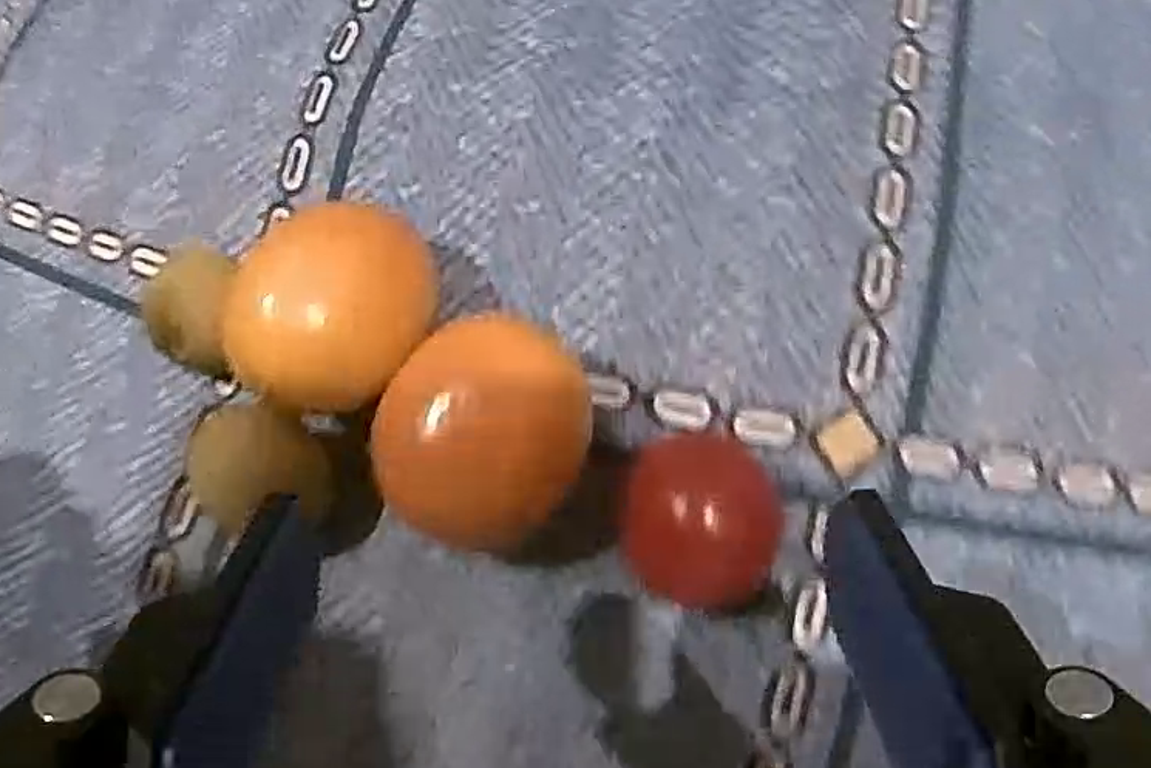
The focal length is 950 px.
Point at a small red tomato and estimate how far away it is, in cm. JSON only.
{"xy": [697, 527], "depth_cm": 14.5}
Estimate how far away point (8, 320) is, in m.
0.210
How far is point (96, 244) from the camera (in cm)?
21.3
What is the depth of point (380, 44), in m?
0.219
